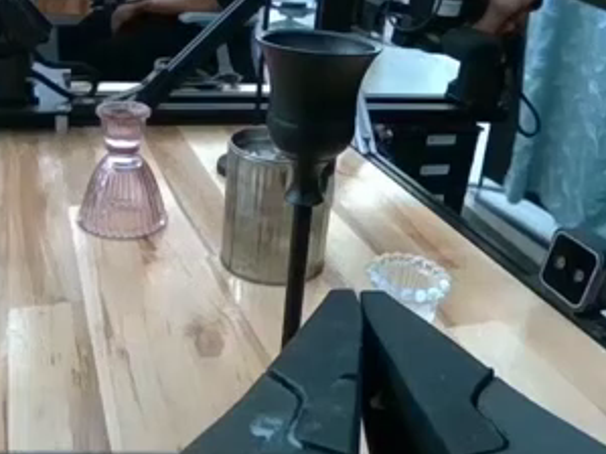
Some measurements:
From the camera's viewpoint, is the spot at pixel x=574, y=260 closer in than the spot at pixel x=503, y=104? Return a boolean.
True

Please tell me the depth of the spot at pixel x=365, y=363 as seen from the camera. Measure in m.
0.086m

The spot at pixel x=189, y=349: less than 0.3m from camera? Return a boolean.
False

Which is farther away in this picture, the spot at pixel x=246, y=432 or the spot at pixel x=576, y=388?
The spot at pixel x=576, y=388

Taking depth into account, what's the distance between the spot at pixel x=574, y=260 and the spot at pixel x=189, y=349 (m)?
0.277m

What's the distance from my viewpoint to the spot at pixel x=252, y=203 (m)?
0.452m

